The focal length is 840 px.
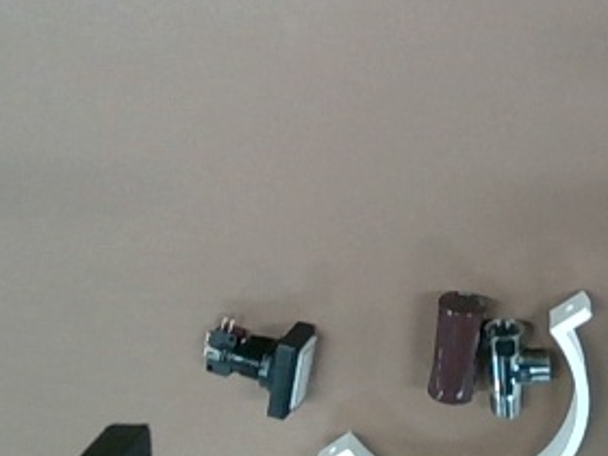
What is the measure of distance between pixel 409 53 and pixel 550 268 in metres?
0.15

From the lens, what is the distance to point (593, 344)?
501mm

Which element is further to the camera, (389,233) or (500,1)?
(389,233)

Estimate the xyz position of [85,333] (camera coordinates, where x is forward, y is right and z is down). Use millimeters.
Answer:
(565, -133, 65)

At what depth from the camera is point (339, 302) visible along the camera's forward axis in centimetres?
52.4

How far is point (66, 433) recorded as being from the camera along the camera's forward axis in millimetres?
592

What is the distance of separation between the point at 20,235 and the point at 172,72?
144mm

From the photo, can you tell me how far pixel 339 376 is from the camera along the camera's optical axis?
0.54 metres

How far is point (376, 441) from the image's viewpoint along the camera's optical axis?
0.55 m

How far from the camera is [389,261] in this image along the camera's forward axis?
0.51m

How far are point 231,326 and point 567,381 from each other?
8.28 inches

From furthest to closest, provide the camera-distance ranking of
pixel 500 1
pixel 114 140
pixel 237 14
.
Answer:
pixel 114 140
pixel 237 14
pixel 500 1

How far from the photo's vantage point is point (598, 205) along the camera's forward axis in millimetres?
472

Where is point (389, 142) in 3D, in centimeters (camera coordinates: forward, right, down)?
(48.5, 5.0, -5.0)

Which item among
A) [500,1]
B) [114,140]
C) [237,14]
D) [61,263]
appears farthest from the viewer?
[61,263]

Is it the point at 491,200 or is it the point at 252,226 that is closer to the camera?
the point at 491,200

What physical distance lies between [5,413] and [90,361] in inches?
2.82

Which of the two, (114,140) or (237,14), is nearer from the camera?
(237,14)

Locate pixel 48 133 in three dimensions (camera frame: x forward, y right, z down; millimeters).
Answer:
(524, -148, -57)

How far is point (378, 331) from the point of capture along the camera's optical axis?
525 mm

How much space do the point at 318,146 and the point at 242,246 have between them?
0.260 ft

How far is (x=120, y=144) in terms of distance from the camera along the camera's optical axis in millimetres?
518

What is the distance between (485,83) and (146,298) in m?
0.25
